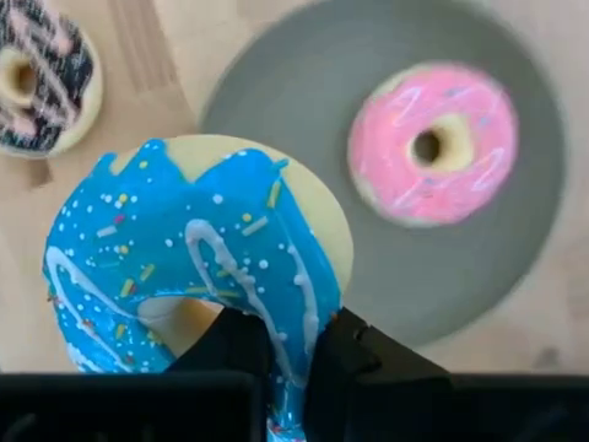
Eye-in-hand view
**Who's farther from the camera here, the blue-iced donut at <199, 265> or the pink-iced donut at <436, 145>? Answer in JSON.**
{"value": "pink-iced donut"}

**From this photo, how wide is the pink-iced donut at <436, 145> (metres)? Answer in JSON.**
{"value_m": 0.087}

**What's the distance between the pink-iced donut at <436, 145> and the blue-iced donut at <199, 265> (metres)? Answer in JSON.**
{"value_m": 0.183}

